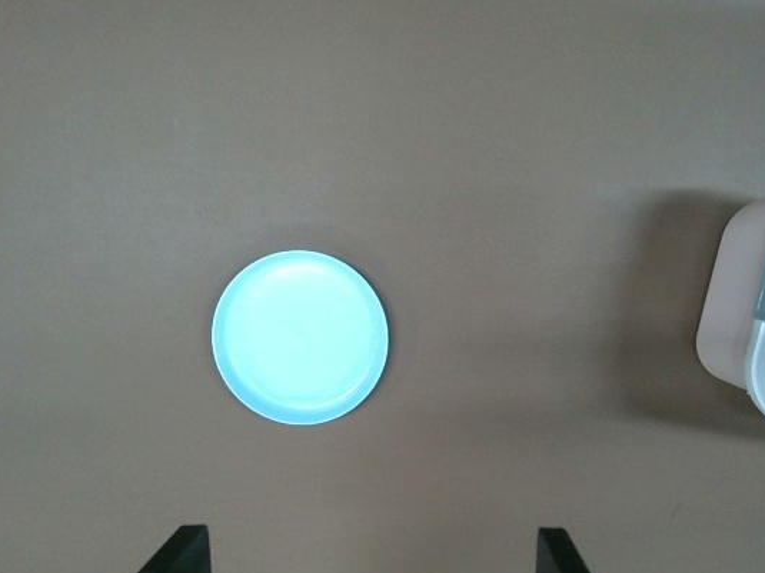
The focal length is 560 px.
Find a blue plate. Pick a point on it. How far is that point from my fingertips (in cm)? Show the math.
Where the fingertips would meet: at (372, 558), depth ≈ 16.4 cm
Blue plate: at (299, 322), depth ≈ 59.6 cm
Ahead = object depth − fingertip depth = 59.6 − 16.4 = 43.2 cm
Right of the fingertips ≈ -10.6 cm
Down from the fingertips ≈ -9.1 cm
Straight-line distance = √(ahead² + right² + down²) = √(43.2² + (-10.6)² + (-9.1)²) = 45.4 cm
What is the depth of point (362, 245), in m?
0.590
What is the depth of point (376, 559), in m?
0.640
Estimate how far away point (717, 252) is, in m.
0.602
